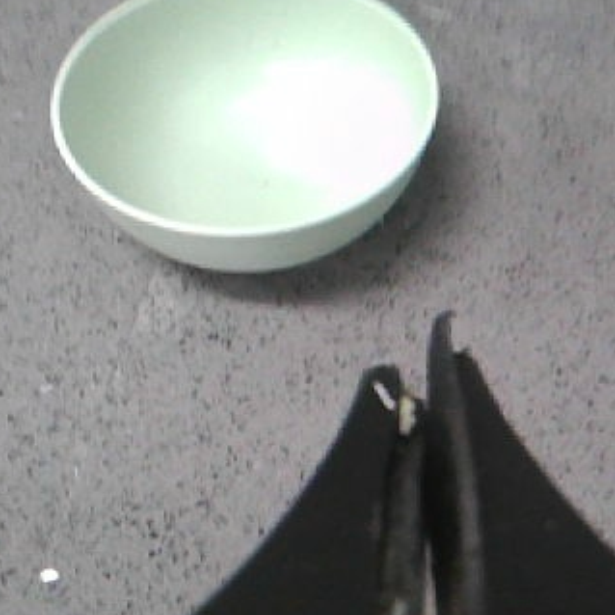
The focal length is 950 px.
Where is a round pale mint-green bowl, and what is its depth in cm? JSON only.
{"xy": [247, 114], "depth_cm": 39.7}
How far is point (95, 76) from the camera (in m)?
0.350
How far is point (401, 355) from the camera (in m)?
0.330
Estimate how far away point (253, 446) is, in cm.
30.6
